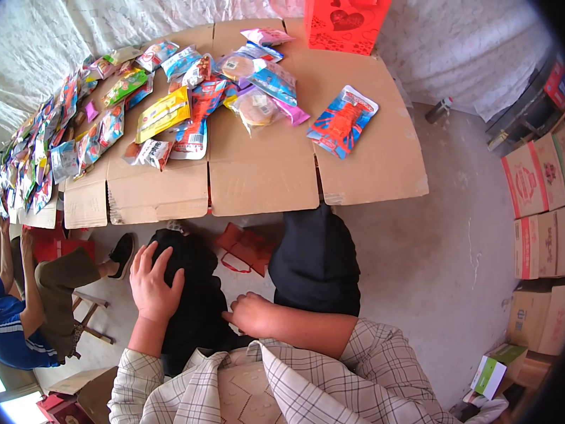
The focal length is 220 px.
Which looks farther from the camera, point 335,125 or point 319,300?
point 335,125

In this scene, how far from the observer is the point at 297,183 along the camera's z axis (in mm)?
446

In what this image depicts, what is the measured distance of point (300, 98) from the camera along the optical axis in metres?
0.462

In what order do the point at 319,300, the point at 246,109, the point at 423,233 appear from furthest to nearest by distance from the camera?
the point at 423,233
the point at 246,109
the point at 319,300

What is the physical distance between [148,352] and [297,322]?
278 mm

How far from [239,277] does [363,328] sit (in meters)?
0.611

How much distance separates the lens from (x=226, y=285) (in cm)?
84.7

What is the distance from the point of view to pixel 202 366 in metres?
0.232

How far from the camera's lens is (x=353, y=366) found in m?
0.311

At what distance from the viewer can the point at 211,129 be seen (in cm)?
42.8

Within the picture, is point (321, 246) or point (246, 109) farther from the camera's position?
point (246, 109)

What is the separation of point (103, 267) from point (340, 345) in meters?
0.947

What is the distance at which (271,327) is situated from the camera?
0.340 meters

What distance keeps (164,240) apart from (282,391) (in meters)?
0.379

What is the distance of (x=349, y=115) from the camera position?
44.5 cm

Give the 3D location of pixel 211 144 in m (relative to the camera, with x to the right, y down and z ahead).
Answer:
(-0.149, -0.143, 0.426)

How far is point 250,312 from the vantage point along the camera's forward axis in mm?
376

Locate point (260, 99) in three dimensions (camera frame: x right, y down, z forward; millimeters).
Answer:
(-44, -247, 432)

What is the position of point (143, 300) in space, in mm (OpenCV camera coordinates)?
(-255, 169, 321)

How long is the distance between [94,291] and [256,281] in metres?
0.937

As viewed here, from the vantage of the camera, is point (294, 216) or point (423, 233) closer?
point (294, 216)

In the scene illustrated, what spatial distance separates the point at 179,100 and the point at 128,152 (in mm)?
168

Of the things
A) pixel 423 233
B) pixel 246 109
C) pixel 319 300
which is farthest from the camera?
pixel 423 233
